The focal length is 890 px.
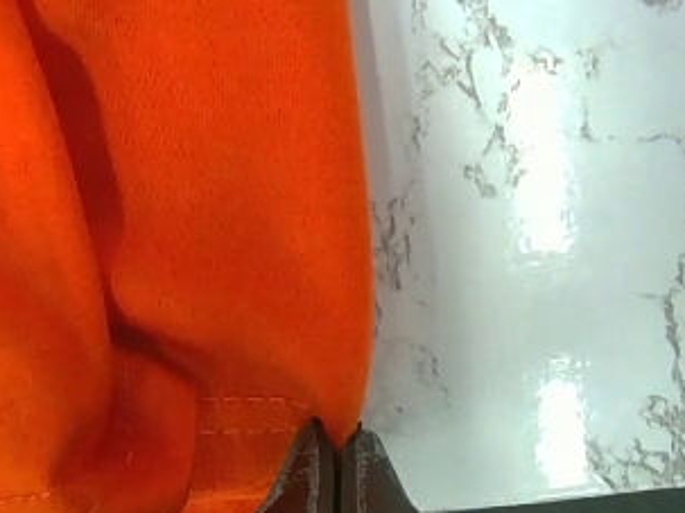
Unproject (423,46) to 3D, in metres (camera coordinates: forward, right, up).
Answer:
(0.139, 0.013, 0.032)

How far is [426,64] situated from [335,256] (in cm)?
3.3

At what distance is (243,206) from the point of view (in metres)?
0.138

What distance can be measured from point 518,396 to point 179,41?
3.12 inches

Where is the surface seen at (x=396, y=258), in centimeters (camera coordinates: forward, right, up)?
(14.6, 0.9, -0.1)

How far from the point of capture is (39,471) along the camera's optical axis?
0.454 feet

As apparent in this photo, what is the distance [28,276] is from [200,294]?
0.026 m

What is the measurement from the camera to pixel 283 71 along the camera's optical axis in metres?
0.135

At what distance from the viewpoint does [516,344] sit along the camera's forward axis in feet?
0.484

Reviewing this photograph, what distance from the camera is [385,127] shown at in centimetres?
14.1

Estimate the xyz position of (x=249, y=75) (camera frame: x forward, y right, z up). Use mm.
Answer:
(135, -14, 27)

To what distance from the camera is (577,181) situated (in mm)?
142

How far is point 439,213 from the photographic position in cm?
14.4

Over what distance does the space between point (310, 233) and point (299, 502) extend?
0.047m

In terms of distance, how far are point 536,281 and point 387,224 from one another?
0.026 meters

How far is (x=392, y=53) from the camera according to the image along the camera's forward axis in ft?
0.456

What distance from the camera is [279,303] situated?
140 mm

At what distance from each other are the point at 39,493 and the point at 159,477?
19mm
